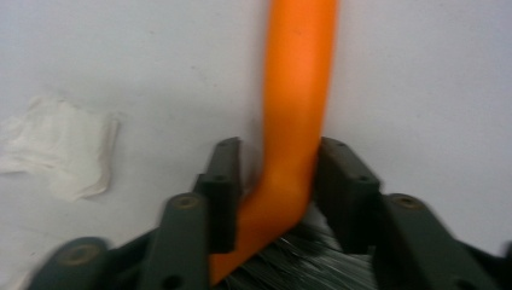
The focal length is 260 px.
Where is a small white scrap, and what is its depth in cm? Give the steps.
Position in the image: (57, 140)
Opposite edges: (46, 181), (70, 103)
Size in pixels = sqrt((70 - 46)^2 + (181 - 103)^2) = 82 px
Real size ≈ 3.4 cm
Distance from the camera = focal length * real size / size in pixels = 260 * 3.4 / 82 = 10.8 cm
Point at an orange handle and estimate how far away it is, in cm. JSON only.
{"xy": [303, 18], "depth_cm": 8.3}
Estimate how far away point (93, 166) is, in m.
0.105
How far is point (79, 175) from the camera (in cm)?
10.6
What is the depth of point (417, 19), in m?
0.103
